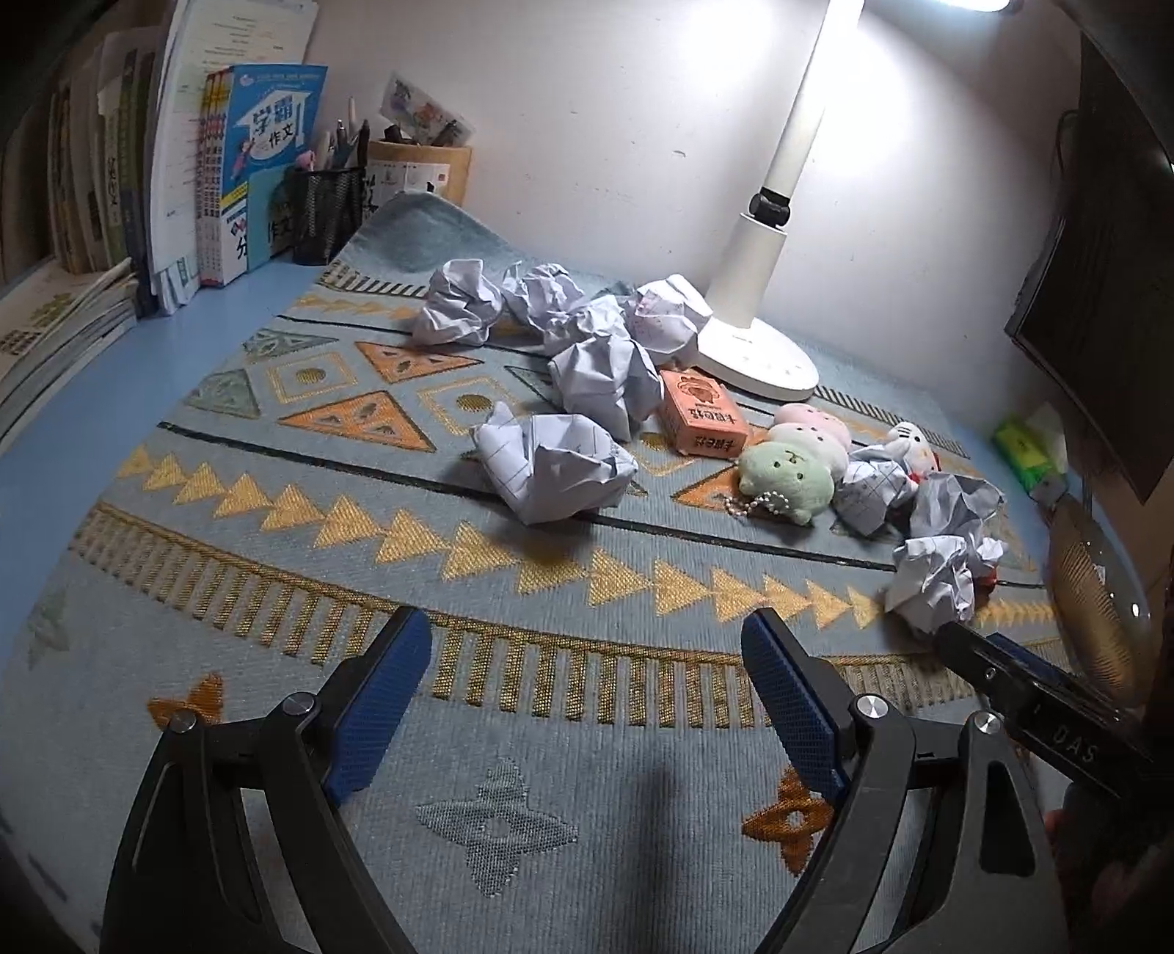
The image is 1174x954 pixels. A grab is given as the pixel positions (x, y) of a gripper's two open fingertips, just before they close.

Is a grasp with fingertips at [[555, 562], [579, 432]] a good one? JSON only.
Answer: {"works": true}

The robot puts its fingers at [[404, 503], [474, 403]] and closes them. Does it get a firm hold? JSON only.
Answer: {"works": false, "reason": "misses"}

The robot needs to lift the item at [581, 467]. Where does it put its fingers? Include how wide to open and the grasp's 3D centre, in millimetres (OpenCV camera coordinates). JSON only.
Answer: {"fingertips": [[445, 443], [639, 532]], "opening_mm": 90, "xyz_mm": [-18, -1, 182]}

